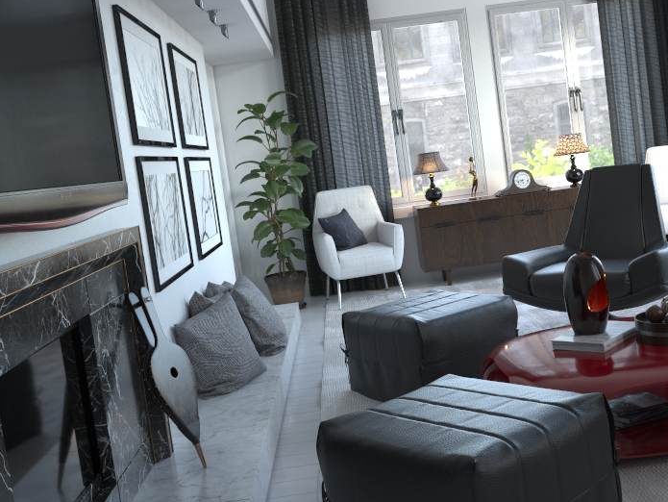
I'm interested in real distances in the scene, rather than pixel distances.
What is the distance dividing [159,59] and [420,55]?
3.22m

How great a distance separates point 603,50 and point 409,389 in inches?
162

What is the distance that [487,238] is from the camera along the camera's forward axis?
20.6 ft

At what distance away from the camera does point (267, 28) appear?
6258 millimetres

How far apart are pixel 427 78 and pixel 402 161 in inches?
26.8

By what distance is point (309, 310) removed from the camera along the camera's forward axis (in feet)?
20.3

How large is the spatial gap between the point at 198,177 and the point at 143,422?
6.67 ft

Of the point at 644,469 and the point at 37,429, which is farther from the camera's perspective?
the point at 644,469

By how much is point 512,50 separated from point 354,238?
2.02m

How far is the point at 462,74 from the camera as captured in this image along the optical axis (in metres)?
6.67

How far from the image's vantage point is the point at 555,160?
265 inches

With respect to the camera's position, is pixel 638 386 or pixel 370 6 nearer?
pixel 638 386

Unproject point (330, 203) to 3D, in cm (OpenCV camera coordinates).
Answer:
(-3, -36, 643)

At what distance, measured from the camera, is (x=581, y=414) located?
2.08 metres

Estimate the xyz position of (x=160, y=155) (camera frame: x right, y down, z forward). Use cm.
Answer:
(-75, -42, 372)

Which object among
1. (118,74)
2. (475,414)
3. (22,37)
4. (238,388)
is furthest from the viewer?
(238,388)

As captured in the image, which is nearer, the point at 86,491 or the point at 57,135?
the point at 57,135

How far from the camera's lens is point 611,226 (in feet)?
14.7

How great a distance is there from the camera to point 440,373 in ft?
11.2

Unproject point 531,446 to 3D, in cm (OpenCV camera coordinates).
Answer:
(45, 45, 195)

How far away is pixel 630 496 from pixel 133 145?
6.89 ft

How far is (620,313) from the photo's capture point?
4.65m

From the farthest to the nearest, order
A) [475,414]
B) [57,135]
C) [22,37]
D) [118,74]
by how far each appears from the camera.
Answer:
[118,74], [475,414], [57,135], [22,37]
